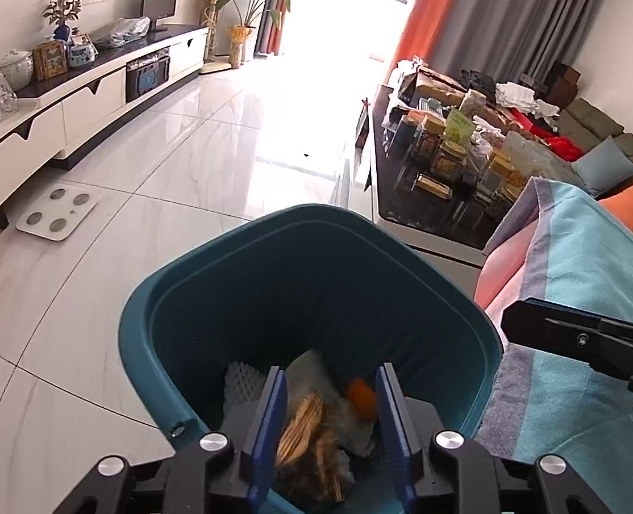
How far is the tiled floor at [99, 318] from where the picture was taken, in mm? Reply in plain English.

The tiled floor at [99, 318] is at a depth of 754 mm.

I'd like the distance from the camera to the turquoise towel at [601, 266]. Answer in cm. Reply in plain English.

Measured from the camera, the turquoise towel at [601, 266] is 19.3 cm away.

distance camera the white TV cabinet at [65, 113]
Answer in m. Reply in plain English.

In this image, the depth of the white TV cabinet at [65, 113] is roughly 1.007 m.

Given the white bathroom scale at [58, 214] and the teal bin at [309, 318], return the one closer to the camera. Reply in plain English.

Of the white bathroom scale at [58, 214] and the teal bin at [309, 318], the shallower in depth is the teal bin.

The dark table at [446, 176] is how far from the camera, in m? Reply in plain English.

The camera is separated from the dark table at [446, 176] by 0.886 m.

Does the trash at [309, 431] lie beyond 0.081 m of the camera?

Yes

